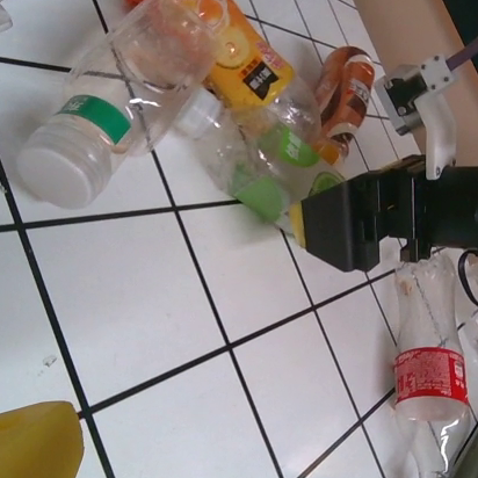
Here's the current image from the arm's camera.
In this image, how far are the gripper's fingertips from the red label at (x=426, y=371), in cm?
It's 32.4 cm.
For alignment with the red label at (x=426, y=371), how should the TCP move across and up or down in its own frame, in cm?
Go 10.6 cm right and 18.9 cm down.
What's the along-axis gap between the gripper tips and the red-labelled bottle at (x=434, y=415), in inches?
Something like 8.5 in.
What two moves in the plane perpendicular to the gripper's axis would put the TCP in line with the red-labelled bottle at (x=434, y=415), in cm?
Go 11.0 cm right and 21.4 cm down.
